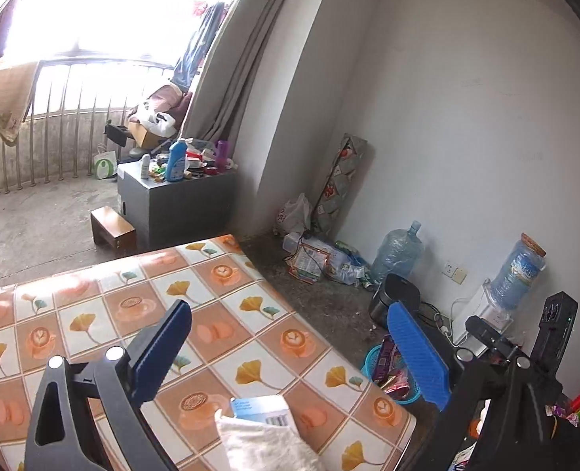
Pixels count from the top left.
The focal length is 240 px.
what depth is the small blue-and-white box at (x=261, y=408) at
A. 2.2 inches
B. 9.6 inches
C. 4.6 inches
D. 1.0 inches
B
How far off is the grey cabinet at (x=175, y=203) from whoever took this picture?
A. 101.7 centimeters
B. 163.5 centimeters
A
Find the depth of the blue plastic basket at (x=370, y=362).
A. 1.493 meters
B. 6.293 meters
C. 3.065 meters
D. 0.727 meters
D
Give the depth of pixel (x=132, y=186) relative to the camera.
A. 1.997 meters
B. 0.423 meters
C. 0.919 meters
C
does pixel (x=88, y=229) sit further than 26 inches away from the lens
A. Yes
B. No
A
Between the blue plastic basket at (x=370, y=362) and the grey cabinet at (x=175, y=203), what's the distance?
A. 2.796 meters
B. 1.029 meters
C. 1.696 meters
B
